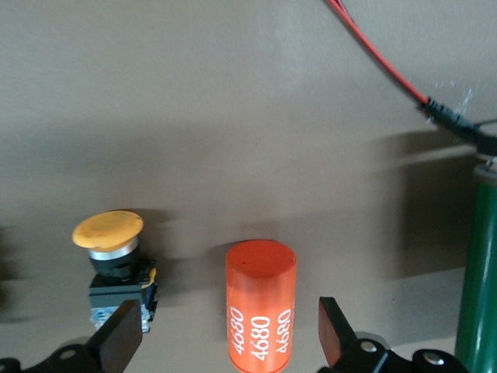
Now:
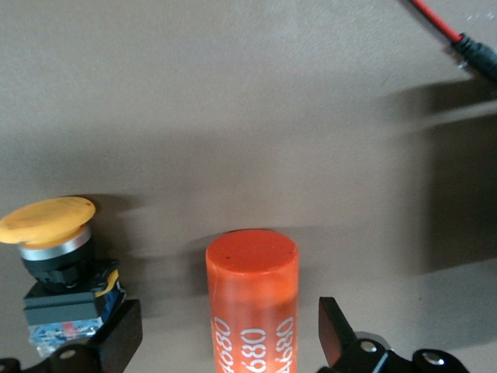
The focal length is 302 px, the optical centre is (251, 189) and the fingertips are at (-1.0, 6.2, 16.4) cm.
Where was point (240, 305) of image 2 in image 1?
[251, 298]
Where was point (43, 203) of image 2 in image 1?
[104, 216]
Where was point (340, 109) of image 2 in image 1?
[334, 149]
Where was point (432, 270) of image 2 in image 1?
[404, 277]
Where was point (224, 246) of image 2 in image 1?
[240, 254]
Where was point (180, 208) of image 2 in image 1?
[205, 221]
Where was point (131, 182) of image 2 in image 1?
[169, 200]
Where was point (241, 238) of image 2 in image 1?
[253, 247]
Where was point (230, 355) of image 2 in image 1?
[241, 336]
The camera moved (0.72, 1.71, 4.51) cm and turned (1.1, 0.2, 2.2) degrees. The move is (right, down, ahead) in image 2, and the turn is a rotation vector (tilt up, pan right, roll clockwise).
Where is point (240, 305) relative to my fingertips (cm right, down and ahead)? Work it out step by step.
Match in image 1: (251, 298)
Lens distortion: small, but the parallax is too slight for a reliable depth
Depth ≈ 13.5 cm
Right of the camera = (x − centre x) × depth / focal length = (240 − 251) × 13.5 / 302 = -0.5 cm
Down from the camera = (y − centre y) × depth / focal length = (305 − 189) × 13.5 / 302 = 5.2 cm
Offset = (right, down, depth) − fingertips = (-0.5, 5.2, 13.5) − (-1.0, 6.2, 16.4) = (0.5, -1.0, -2.9) cm
Between the fingers? maybe
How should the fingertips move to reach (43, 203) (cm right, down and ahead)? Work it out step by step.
Match in image 1: (104, 216)
Lens distortion: small
Corrected for the turn = (104, 216) rotated by (-1.1, -0.2, -2.2) degrees = (104, 228)
Parallax in x = 104 − 43 = 61 px
Pixels from centre = 104 − 251 = -147 px
Depth = (focal length × move right − pixels from centre × move ahead) / parallax = (302 × 0.72 − (-147) × 4.51) / 61 = (217.44 − (-662.97)) / 61 = 880.41 / 61 = 14.4 cm
Right of the camera = (x − centre x) × depth / focal length = (43 − 251) × 14.4 / 302 = -9.9 cm
Down from the camera = (y − centre y) × depth / focal length = (203 − 189) × 14.4 / 302 = 0.7 cm
Offset = (right, down, depth) − fingertips = (-9.9, 0.7, 14.4) − (-1.0, 6.2, 16.4) = (-8.9, -5.5, -2.0) cm
Between the fingers? no
